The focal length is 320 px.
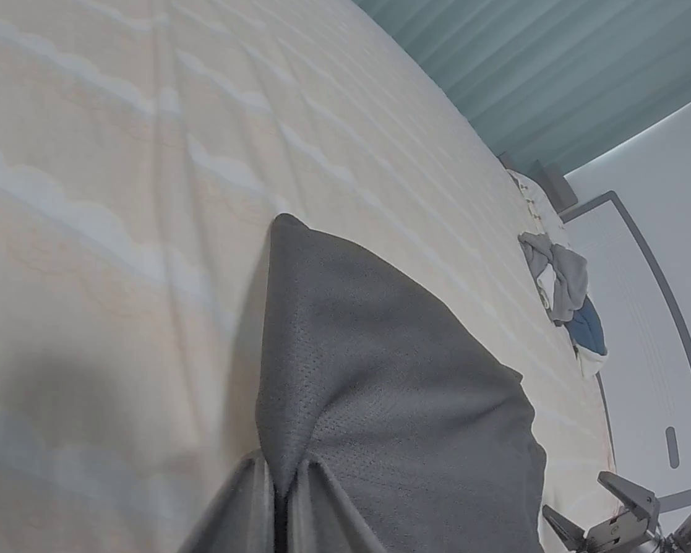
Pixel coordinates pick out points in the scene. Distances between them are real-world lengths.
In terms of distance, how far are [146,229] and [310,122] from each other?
179 mm

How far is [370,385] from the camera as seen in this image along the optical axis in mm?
148

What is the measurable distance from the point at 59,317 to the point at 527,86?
1.944 m

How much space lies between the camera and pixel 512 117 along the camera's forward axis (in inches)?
61.57

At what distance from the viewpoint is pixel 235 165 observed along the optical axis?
0.523 ft

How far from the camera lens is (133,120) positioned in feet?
0.397

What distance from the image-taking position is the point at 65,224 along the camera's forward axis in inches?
3.29

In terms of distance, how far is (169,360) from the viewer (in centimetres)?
9.5

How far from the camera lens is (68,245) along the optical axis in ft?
0.270

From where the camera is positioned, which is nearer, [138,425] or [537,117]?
[138,425]

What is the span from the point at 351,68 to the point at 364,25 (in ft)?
1.744

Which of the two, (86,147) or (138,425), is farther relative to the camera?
(86,147)

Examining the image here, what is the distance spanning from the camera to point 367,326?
16.0 centimetres

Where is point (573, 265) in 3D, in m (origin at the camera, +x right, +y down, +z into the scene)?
(0.563, -0.031, 0.725)

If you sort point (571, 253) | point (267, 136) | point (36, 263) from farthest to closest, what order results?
point (571, 253), point (267, 136), point (36, 263)

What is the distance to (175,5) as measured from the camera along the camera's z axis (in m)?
0.189

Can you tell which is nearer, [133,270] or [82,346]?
[82,346]

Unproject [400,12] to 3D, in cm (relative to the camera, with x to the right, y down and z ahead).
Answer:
(29.2, -114.8, 119.6)

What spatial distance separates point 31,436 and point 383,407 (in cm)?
14.1

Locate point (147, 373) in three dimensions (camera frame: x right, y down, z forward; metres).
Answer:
(-0.063, 0.032, 0.088)

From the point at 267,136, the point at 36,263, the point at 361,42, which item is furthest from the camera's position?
the point at 361,42

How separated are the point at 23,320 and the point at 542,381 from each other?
58.4cm

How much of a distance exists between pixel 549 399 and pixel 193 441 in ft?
1.796
